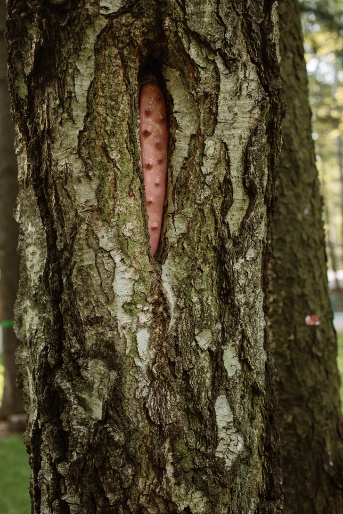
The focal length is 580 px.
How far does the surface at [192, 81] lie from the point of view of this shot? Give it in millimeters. about 642 millimeters
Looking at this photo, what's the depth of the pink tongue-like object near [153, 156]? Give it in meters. about 0.671 meters
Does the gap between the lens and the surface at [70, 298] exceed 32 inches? no
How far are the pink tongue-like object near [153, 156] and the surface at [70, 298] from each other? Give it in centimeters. about 18.8 centimeters
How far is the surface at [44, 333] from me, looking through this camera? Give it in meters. about 0.660 meters
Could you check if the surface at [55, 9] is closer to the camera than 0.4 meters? no
